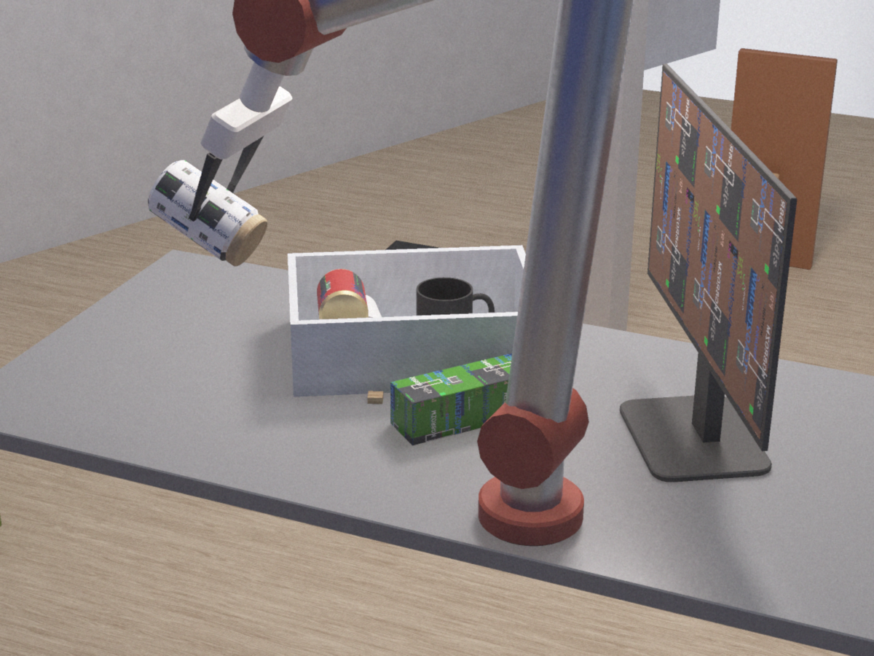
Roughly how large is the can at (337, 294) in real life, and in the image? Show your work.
Real span ≈ 7.4 cm
Edge pixels: (317, 295), (365, 293)
Apparent span = √((365 − 317)² + (295 − 293)²) = 48 px
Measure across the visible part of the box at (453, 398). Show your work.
Real span ≈ 9.5 cm
Edge pixels: (446, 368), (461, 432)
Apparent span = √((461 − 446)² + (432 − 368)²) = 66 px
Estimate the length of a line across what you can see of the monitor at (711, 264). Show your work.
Real span ≈ 48.1 cm
Edge pixels: (691, 480), (725, 125)
Apparent span = √((725 − 691)² + (480 − 125)²) = 357 px
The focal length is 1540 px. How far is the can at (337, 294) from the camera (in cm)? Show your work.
Depth = focal length × real span / apparent span = 1540 × 7.4 / 48 = 237.4 cm
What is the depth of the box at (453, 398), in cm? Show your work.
Depth = focal length × real span / apparent span = 1540 × 9.5 / 66 = 221.7 cm
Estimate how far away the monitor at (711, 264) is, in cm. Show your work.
Depth = focal length × real span / apparent span = 1540 × 48.1 / 357 = 207.5 cm
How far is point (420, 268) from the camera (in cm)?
249.0
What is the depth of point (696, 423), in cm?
218.0
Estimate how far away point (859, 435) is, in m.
2.196
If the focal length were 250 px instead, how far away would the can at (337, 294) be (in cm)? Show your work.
Depth = focal length × real span / apparent span = 250 × 7.4 / 48 = 38.5 cm
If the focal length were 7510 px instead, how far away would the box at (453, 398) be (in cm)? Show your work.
Depth = focal length × real span / apparent span = 7510 × 9.5 / 66 = 1081.0 cm
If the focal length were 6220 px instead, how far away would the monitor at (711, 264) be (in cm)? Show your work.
Depth = focal length × real span / apparent span = 6220 × 48.1 / 357 = 838.0 cm
